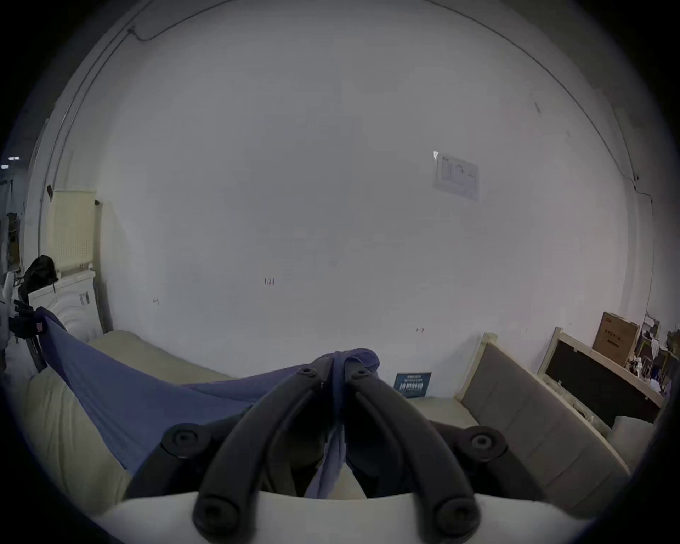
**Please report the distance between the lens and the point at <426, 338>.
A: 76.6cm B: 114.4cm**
A: 76.6cm

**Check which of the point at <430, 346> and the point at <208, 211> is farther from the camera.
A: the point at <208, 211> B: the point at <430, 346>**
B: the point at <430, 346>

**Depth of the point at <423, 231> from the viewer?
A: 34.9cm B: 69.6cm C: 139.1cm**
B: 69.6cm

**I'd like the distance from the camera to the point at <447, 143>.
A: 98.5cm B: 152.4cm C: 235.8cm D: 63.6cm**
D: 63.6cm

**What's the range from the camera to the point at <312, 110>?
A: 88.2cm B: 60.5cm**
B: 60.5cm

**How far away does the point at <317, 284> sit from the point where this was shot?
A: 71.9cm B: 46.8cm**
A: 71.9cm

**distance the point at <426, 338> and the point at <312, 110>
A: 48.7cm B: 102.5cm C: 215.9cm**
B: 102.5cm

